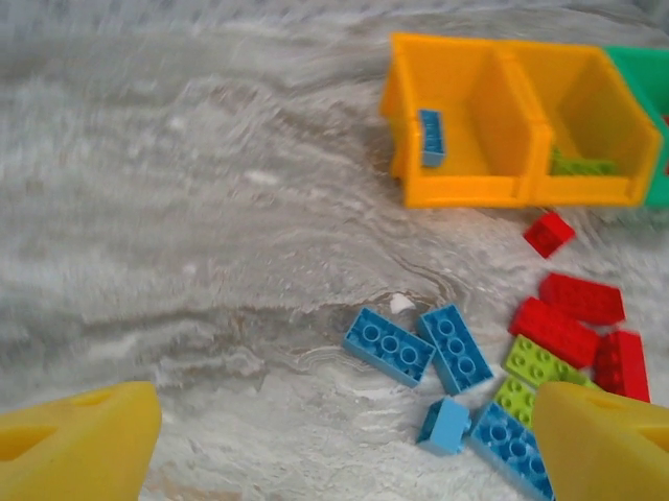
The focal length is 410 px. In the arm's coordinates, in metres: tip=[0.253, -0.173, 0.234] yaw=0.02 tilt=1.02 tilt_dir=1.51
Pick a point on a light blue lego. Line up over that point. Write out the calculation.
Light blue lego: pixel (446, 423)
Where the gripper would land: (302, 474)
Offset right in the image ~ 0.094 m
Offset up in the image ~ 0.030 m
Image right, in the arm's axes = (cos(yaw), sin(yaw)) = (cos(0.02), sin(0.02)) = (1.000, 0.020)
Image up, in the arm's axes = (-sin(yaw), cos(yaw)) = (-0.020, 1.000)
Move = offset right * image right + offset up * image up = 0.094 * (1.000, 0.020) + 0.030 * (-0.020, 1.000) = (0.093, 0.032) m
Goal = tip + move = (0.253, -0.173) + (0.093, 0.032) = (0.346, -0.141) m
Distance to move = sqrt(0.093**2 + 0.032**2) = 0.098 m
Lined up already (within 0.02 m)? 0.098 >= 0.02, so no
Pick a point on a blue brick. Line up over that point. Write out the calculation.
Blue brick: pixel (374, 339)
Where the gripper would land: (302, 474)
Offset right in the image ~ 0.048 m
Offset up in the image ~ 0.089 m
Image right, in the arm's axes = (cos(yaw), sin(yaw)) = (cos(0.02), sin(0.02)) = (1.000, 0.020)
Image up, in the arm's axes = (-sin(yaw), cos(yaw)) = (-0.020, 1.000)
Move = offset right * image right + offset up * image up = 0.048 * (1.000, 0.020) + 0.089 * (-0.020, 1.000) = (0.046, 0.090) m
Goal = tip + move = (0.253, -0.173) + (0.046, 0.090) = (0.299, -0.083) m
Distance to move = sqrt(0.046**2 + 0.090**2) = 0.101 m
Lined up already (within 0.02 m)? 0.101 >= 0.02, so no
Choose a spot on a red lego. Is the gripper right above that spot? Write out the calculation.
Red lego: pixel (619, 360)
Where the gripper would land: (302, 474)
Offset right in the image ~ 0.239 m
Offset up in the image ~ 0.078 m
Image right, in the arm's axes = (cos(yaw), sin(yaw)) = (cos(0.02), sin(0.02)) = (1.000, 0.020)
Image up, in the arm's axes = (-sin(yaw), cos(yaw)) = (-0.020, 1.000)
Move = offset right * image right + offset up * image up = 0.239 * (1.000, 0.020) + 0.078 * (-0.020, 1.000) = (0.237, 0.083) m
Goal = tip + move = (0.253, -0.173) + (0.237, 0.083) = (0.490, -0.090) m
Distance to move = sqrt(0.237**2 + 0.083**2) = 0.251 m
Lined up (within 0.02 m)? 0.251 >= 0.02, so no
